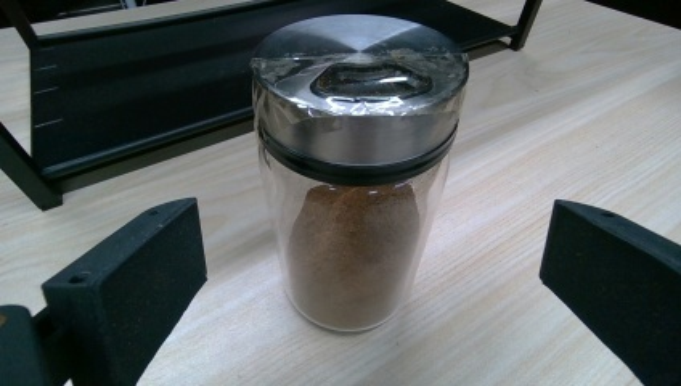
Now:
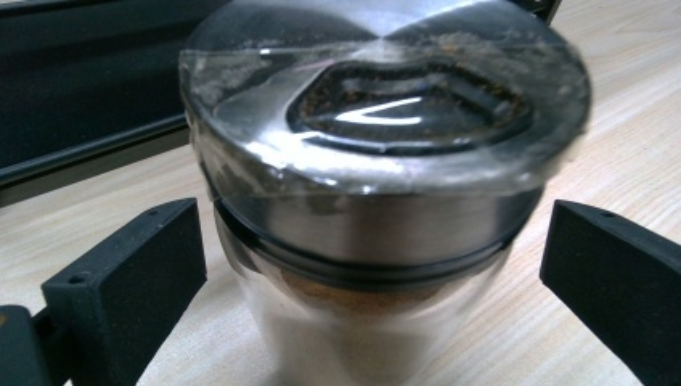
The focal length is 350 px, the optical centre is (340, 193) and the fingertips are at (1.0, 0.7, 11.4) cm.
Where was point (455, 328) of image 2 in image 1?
[431, 278]
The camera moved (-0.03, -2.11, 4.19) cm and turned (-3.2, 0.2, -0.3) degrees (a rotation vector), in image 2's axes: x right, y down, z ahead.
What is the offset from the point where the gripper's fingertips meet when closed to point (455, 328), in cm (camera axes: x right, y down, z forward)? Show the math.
In image 1: (431, 278)
Lens distortion: small
With the camera's turn undone = (431, 278) rotated by (3.2, -0.2, 0.3) degrees = (428, 258)
Shift in y = 258 − 328 = -70 px
Pixels from centre = 258 − 193 = 65 px
Depth = (focal length × move down − pixels from centre × move ahead) ÷ shift = (350 × (-2.11) − 65 × 4.19) ÷ (-70) = (-738.5 − 272.35) ÷ (-70) = -1010.85 ÷ (-70) = 14.4 cm
Right of the camera = (x − centre x) × depth ÷ focal length = (455 − 340) × 14.4 ÷ 350 = 4.7 cm
Down from the camera = (y − centre y) × depth ÷ focal length = (328 − 193) × 14.4 ÷ 350 = 5.6 cm
From the fingertips = (right, down, depth) − fingertips = (4.7, 5.6, 14.4) − (1.0, 0.7, 11.4) = (3.7, 4.9, 3.0) cm
Is that point where the fingertips would close? no
